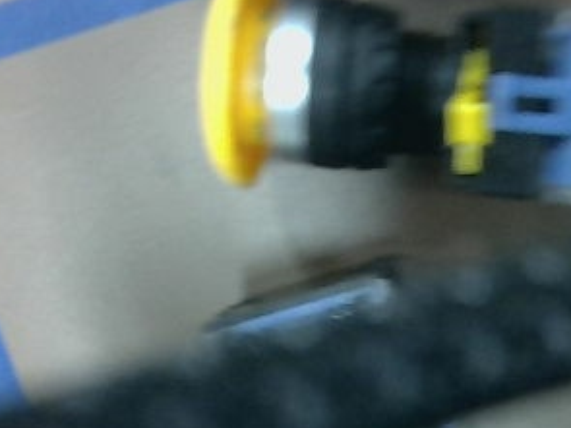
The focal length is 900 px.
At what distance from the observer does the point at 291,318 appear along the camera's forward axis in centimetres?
16.9

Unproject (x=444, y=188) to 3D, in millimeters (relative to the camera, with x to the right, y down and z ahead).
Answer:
(32, -5, 178)

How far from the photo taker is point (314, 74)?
0.481 ft

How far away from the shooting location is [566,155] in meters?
0.140

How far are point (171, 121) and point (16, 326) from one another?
0.055 meters

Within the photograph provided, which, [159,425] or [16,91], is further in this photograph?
[16,91]

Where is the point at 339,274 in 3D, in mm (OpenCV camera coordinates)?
(11, 12, 180)

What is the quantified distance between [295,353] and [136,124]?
2.99 inches

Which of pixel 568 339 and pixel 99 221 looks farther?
pixel 99 221

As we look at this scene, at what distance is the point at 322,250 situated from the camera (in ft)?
0.605

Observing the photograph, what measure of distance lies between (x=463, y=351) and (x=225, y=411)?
1.39 inches

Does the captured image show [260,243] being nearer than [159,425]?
No

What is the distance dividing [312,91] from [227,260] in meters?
0.053

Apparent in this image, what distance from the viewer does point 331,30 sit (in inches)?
5.79

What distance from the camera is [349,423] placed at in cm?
12.8

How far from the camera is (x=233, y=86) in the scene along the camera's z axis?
149 millimetres

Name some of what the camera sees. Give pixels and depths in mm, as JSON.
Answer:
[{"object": "yellow button", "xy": [248, 78], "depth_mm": 150}]

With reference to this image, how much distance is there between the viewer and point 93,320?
195 millimetres
